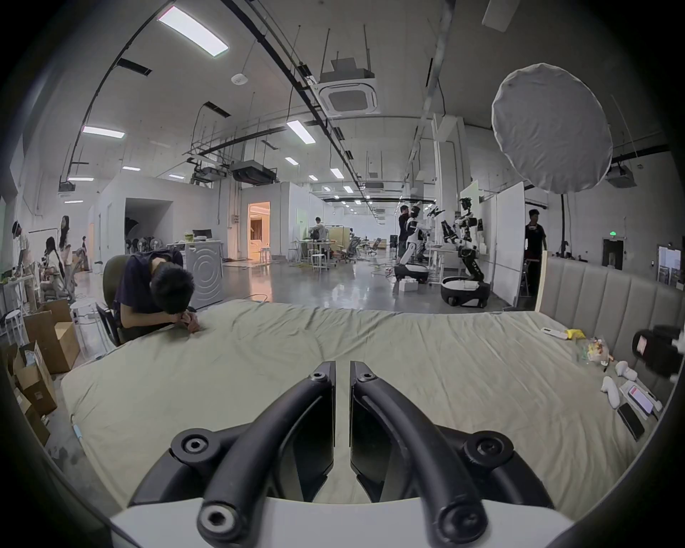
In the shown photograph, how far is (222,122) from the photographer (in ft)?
14.466

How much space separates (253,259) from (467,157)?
8179 millimetres

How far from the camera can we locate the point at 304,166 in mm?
7318

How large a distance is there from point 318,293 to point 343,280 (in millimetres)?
1121

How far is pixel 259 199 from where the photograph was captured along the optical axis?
6.987 m

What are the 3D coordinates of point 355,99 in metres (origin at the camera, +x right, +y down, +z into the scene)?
(0.213, -2.883, 2.518)

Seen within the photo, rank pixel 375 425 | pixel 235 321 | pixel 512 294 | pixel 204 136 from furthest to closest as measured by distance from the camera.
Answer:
pixel 204 136, pixel 512 294, pixel 235 321, pixel 375 425

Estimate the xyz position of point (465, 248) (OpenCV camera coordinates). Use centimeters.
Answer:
(163.1, -35.6, 238.1)

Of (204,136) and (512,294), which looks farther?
(204,136)

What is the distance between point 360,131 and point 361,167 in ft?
5.666

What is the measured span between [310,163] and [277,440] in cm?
850.1

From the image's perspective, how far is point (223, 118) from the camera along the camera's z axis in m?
4.284

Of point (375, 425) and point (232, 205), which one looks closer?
point (375, 425)

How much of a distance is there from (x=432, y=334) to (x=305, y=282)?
12.008 ft

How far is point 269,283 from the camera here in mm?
4051

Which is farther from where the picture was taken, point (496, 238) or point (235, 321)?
point (496, 238)

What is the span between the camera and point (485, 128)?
15.010 feet

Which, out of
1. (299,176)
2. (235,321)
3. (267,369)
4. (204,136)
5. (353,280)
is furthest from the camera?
(299,176)

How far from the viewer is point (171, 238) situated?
4.898 meters

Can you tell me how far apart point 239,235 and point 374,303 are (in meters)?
6.496

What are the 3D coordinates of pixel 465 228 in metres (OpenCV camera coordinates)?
(1.680, -0.633, 2.432)

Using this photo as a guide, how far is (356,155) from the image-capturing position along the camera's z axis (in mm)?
7047

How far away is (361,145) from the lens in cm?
651.6
